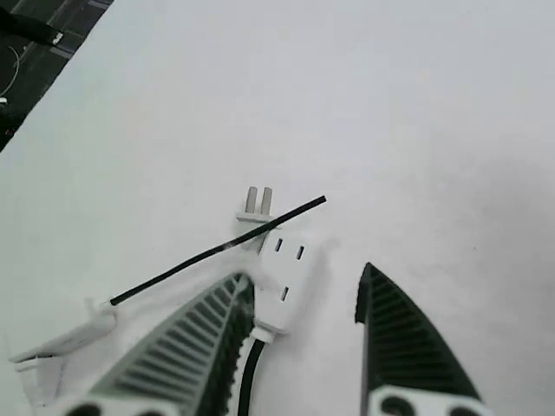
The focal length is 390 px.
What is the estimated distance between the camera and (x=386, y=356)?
0.298 ft

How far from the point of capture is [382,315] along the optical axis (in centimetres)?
10.5

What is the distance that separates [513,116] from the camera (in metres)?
0.19

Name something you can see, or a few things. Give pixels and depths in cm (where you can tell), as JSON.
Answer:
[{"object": "black cord", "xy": [250, 373]}, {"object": "outlet block", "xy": [282, 269], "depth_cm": 17.7}, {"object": "thin black wire", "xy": [217, 250]}]

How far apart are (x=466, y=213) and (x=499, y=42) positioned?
0.299 ft

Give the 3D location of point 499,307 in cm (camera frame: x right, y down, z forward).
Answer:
(10.0, 4.5, 17.1)

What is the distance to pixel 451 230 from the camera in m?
0.18

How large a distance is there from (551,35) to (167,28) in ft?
0.68

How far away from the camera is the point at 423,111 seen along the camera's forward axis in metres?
0.20

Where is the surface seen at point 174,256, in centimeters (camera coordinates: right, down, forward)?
(-4.8, 2.7, 20.3)

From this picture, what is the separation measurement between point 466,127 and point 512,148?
2.3 centimetres

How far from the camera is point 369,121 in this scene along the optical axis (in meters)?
0.20

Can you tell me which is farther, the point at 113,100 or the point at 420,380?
the point at 113,100

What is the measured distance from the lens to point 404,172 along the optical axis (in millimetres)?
192

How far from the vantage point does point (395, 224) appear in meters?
0.19

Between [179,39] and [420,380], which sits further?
[179,39]

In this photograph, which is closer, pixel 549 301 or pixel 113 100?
pixel 549 301

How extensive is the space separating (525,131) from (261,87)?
0.13m
